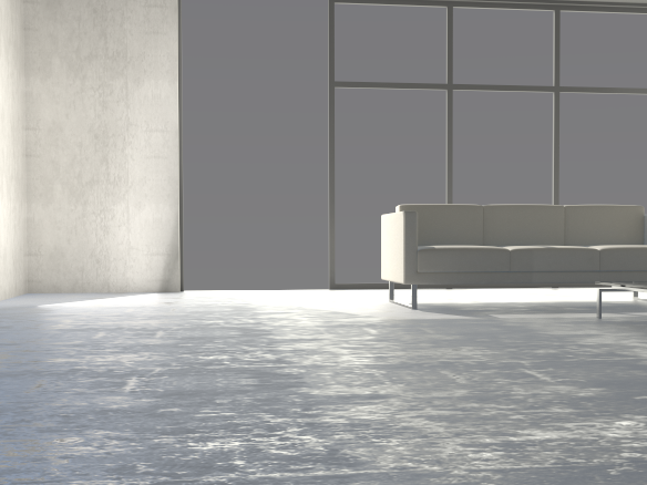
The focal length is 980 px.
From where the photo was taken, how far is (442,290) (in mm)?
8172

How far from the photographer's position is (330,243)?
27.4 feet

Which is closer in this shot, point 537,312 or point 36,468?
point 36,468

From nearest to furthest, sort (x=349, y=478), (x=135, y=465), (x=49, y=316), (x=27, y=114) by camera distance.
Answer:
1. (x=349, y=478)
2. (x=135, y=465)
3. (x=49, y=316)
4. (x=27, y=114)

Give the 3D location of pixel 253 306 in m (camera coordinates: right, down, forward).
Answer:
(-0.44, 0.41, 6.24)

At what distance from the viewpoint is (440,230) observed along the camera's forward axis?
6.48 m

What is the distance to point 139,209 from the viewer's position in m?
8.02

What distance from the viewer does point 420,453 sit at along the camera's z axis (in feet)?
6.06

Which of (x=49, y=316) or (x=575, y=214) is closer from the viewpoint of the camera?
(x=49, y=316)

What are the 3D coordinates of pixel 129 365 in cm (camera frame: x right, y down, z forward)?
(-63, 40, 322)

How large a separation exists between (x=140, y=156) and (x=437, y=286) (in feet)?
8.92

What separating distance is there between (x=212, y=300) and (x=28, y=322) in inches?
78.5

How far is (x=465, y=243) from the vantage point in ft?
21.3

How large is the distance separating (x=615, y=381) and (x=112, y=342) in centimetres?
206

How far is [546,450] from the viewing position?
187cm

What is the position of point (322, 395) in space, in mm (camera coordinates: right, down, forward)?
(-1, 402, 2561)

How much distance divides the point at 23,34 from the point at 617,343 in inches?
227

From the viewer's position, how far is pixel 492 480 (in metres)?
1.63

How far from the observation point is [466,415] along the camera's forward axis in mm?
2249

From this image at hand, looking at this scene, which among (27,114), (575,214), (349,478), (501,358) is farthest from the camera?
(27,114)

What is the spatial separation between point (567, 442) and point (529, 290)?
20.7ft

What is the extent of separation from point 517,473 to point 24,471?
0.86 meters

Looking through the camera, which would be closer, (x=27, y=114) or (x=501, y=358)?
(x=501, y=358)
